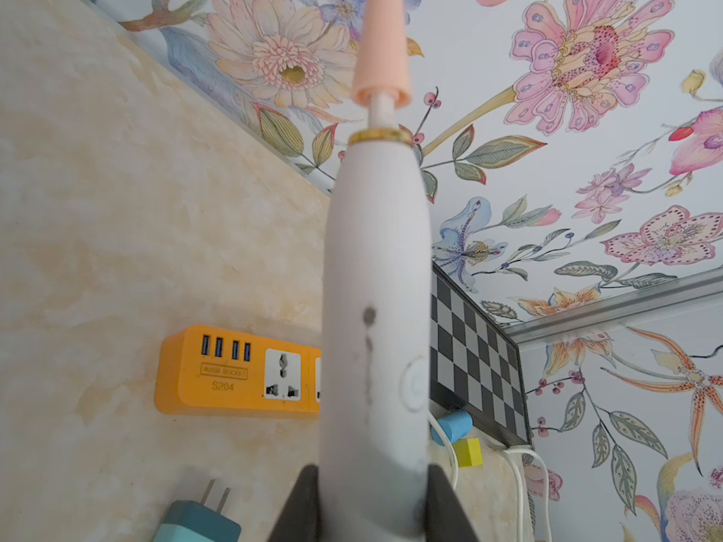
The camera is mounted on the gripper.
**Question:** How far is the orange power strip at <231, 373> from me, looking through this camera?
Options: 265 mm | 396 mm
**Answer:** 265 mm

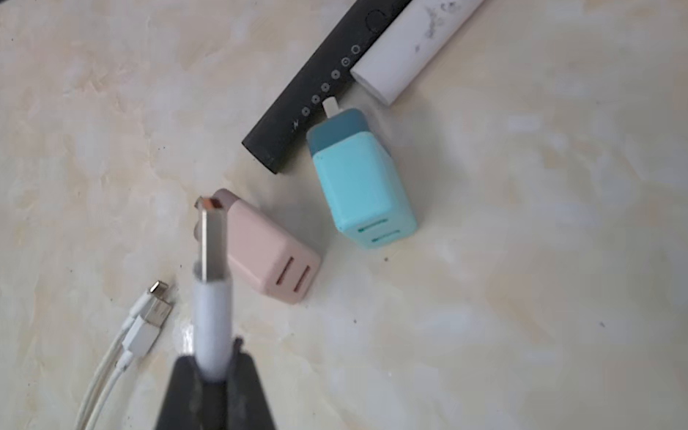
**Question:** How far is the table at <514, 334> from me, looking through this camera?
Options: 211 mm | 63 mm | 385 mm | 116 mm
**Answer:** 211 mm

